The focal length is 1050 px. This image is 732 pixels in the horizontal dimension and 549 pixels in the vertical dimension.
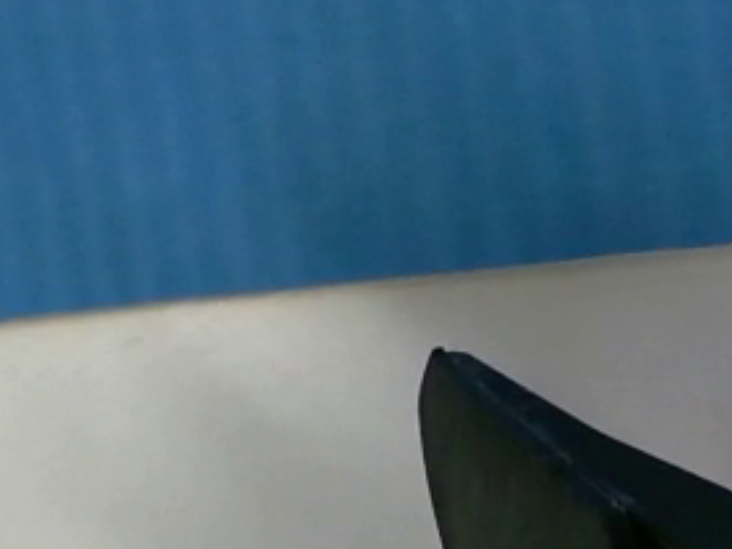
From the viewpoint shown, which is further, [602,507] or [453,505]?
[453,505]

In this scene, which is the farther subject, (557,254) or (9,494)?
(9,494)

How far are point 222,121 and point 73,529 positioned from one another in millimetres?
115

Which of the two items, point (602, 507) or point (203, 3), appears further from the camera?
point (203, 3)

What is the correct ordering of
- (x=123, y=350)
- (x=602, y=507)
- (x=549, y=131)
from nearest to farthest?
(x=602, y=507), (x=549, y=131), (x=123, y=350)

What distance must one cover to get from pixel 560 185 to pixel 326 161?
0.168 feet

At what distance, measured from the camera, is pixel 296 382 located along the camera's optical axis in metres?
0.259

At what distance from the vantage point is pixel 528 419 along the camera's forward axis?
0.379 ft

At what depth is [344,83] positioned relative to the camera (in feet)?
0.785

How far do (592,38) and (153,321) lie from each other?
0.395ft

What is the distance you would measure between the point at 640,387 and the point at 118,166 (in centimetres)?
13.1

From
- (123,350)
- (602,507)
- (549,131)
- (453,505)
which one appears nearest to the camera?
(602,507)

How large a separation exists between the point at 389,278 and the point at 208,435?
0.062 m

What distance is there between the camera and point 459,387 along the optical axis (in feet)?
0.433

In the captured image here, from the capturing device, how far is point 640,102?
0.771 feet

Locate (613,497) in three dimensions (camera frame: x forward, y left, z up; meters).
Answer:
(0.095, -0.020, -0.019)

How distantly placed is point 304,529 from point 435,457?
5.05 inches

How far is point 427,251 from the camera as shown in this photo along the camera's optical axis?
9.58 inches

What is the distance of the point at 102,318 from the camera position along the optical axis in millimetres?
259

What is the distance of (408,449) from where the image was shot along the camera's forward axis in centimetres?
26.0

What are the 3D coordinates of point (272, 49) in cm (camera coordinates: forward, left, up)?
(23.9, 2.2, 5.2)

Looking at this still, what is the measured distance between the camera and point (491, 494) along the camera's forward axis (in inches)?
4.76

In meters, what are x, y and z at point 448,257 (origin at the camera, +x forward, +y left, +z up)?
(0.243, -0.018, 0.004)
